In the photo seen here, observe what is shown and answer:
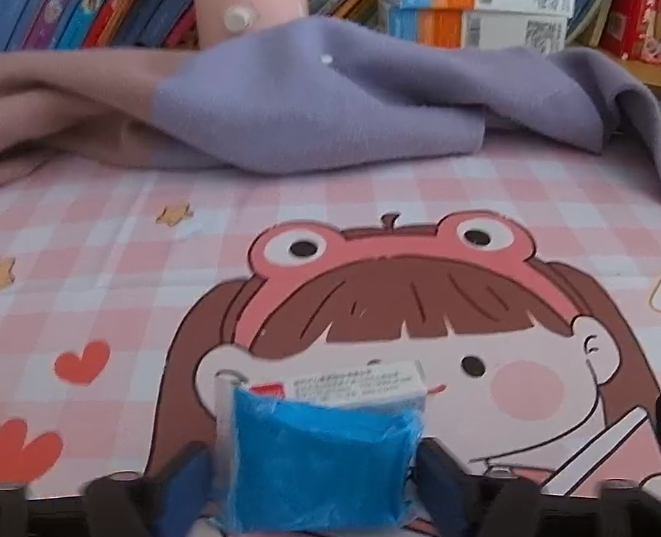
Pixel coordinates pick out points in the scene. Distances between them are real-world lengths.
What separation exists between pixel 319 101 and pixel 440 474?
0.23 meters

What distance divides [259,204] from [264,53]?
0.295 ft

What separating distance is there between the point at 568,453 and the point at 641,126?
243mm

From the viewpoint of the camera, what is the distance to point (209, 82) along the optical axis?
0.28m

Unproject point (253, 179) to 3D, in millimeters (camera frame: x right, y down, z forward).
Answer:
(-45, -53, 313)

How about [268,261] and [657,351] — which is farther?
[268,261]

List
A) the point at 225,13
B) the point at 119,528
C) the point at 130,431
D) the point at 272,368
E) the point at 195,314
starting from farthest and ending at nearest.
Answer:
the point at 225,13 > the point at 195,314 > the point at 272,368 > the point at 130,431 > the point at 119,528

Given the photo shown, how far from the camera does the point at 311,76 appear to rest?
11.54 inches

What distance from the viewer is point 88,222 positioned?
284 mm

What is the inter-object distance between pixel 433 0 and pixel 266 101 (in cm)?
16.1

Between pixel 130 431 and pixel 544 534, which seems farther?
pixel 130 431

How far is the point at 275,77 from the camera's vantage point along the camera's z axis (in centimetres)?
28.9

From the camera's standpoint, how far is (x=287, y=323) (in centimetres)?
21.7

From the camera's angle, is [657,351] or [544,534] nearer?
[544,534]

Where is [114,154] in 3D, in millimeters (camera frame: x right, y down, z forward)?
(-140, -77, 331)

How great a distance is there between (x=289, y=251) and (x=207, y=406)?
0.10 metres

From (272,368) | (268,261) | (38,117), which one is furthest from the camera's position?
(38,117)

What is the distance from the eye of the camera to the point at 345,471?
0.13 meters

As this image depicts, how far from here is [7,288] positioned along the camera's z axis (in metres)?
0.24

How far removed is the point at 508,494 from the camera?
0.289 ft

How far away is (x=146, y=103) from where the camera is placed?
0.934 ft

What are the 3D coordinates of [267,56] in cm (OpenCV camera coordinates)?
(-3.5, -12.2, 29.2)

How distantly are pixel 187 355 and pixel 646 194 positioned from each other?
28.7cm
